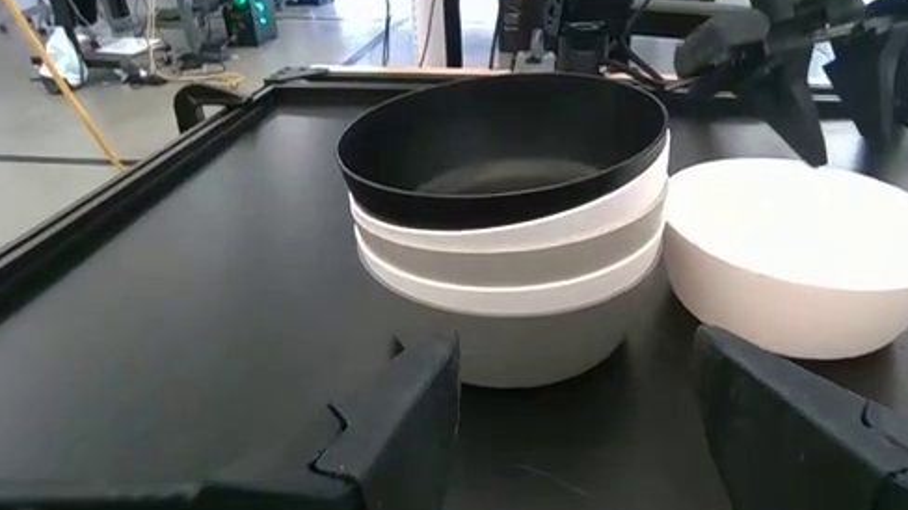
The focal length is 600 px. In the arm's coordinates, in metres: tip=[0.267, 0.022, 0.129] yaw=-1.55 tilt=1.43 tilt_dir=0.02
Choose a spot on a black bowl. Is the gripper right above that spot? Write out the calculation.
Black bowl: pixel (505, 147)
Where the gripper would land: below the picture
Offset right in the picture ≈ -0.023 m
Offset up in the picture ≈ 0.279 m
Picture right, in the arm's axes = (cos(yaw), sin(yaw)) = (cos(-1.55), sin(-1.55)) = (0.021, -1.000)
Picture up, in the arm's axes = (-sin(yaw), cos(yaw)) = (1.000, 0.021)
Move = offset right × picture right + offset up × picture up = -0.023 × (0.021, -1.000) + 0.279 × (1.000, 0.021) = (0.279, 0.029) m
New position = tip + move = (0.267, 0.022) + (0.279, 0.029) = (0.546, 0.051) m
Length of the move = √(0.279² + 0.029²) = 0.281 m
Lined up (within 0.02 m)? 0.281 ≥ 0.02, so no
